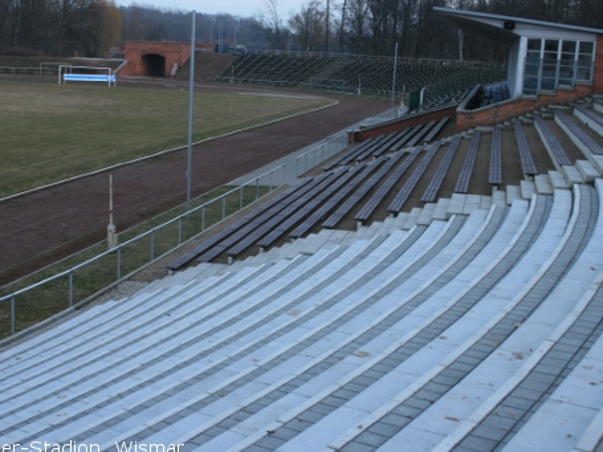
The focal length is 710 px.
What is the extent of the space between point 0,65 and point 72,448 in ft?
258

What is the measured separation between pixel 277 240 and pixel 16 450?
32.9ft

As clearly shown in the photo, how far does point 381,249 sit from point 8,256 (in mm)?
9978

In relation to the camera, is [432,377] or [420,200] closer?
[432,377]

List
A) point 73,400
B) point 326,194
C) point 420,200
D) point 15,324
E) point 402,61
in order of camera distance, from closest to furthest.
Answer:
point 73,400 < point 15,324 < point 420,200 < point 326,194 < point 402,61

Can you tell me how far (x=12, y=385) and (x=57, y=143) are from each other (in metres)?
25.8

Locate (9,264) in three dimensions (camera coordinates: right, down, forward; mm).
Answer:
(-7014, 921, 17171)

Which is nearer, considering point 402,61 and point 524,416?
point 524,416

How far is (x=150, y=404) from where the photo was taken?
739cm

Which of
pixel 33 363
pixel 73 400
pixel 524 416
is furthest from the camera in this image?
pixel 33 363

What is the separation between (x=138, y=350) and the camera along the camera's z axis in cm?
977

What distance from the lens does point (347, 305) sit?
981 centimetres

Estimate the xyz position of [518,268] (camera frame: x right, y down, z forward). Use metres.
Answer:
(2.98, 0.58, 9.66)

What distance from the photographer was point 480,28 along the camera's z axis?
103 ft

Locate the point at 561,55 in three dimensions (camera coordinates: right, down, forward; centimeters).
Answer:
(993, -654, 2673)

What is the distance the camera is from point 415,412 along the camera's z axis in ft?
19.7

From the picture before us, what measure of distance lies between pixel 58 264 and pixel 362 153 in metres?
15.2

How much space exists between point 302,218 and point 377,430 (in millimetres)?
12044

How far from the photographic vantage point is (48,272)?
16496 millimetres

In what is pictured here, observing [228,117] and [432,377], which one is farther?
[228,117]

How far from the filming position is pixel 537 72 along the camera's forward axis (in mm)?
26806

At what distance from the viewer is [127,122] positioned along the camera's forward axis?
4169 cm

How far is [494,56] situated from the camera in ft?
256
